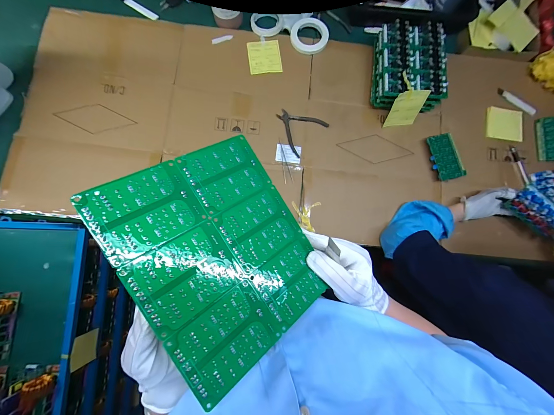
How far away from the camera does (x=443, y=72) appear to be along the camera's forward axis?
0.609 metres

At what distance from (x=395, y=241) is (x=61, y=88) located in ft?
3.209

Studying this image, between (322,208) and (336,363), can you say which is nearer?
(336,363)

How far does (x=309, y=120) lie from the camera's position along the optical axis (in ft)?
2.193

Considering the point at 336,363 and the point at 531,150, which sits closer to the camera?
the point at 336,363

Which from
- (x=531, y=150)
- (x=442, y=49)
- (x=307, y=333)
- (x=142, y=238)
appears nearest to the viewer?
(x=142, y=238)

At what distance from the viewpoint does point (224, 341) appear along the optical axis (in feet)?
0.698

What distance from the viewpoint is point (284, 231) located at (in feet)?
0.898

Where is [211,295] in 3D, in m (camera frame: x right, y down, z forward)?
(-0.061, 0.082, 0.218)

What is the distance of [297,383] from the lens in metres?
0.219

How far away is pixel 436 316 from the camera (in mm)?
493

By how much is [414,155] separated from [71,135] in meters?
0.959

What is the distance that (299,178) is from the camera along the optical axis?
0.657 metres

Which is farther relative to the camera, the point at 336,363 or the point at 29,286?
the point at 29,286

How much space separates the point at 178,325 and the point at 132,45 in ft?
2.697

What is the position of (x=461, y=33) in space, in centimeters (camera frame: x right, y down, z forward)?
(55.5, -52.2, 70.3)

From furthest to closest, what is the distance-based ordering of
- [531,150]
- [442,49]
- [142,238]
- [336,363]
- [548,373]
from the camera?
[531,150], [442,49], [548,373], [336,363], [142,238]

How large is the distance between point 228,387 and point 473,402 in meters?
0.206

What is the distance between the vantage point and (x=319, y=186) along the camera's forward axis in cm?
66.2

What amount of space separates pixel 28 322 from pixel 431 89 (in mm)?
1325

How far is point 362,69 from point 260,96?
0.312m

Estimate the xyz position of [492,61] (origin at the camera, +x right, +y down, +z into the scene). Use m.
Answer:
(0.660, -0.449, 0.717)

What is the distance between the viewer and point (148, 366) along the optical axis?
0.212 metres
